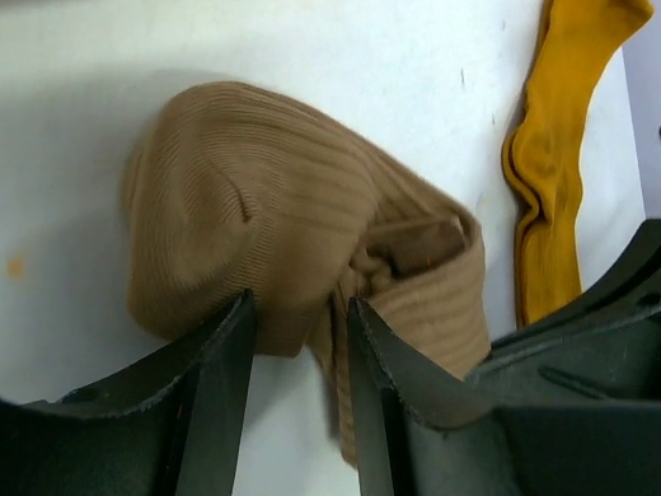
Which is further off, point x=101, y=397 or the sock at x=282, y=227? Answer in a sentence.
Answer: Comparing the sock at x=282, y=227 and point x=101, y=397, the more distant object is the sock at x=282, y=227.
Point x=460, y=238 and point x=113, y=165: which is further from the camera? Answer in a sentence.
Answer: Ranking point x=460, y=238 and point x=113, y=165 by depth, the farther comes out as point x=460, y=238.
Range to point x=32, y=130? Answer in millimetres. Answer in a sentence.
Answer: In this image, the depth of point x=32, y=130 is roughly 114 mm.
How much farther off is point x=591, y=151 than point x=573, y=268? Answer in millimetres. Answer in a sentence.
Answer: Along the depth axis, point x=591, y=151 lies beyond point x=573, y=268 by 53 mm.
How far is point x=123, y=352 from me, looking through this camera? Answer in millimetres. Answer in a sentence.
Answer: The range from the camera to point x=123, y=352 is 128 mm.
